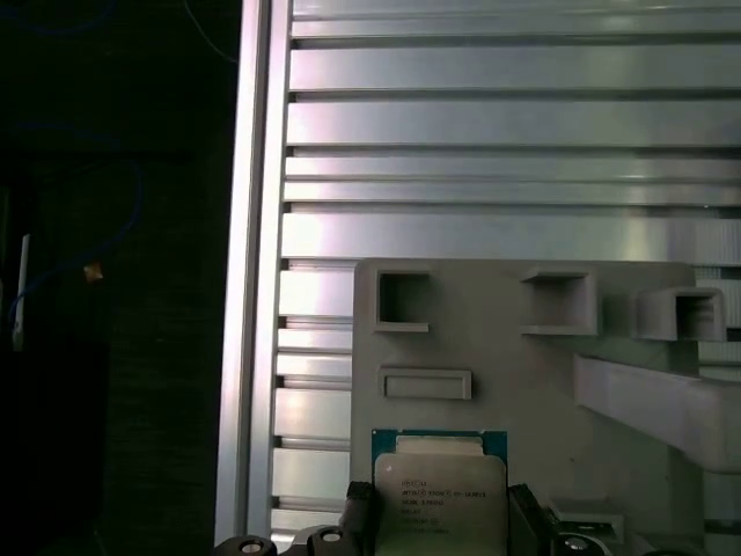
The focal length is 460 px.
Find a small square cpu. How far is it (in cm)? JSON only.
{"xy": [440, 497], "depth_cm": 12.7}
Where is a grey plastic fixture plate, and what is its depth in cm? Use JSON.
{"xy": [510, 372], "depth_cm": 29.0}
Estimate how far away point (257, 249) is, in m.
0.319
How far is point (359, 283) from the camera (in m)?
0.303
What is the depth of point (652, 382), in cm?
20.0
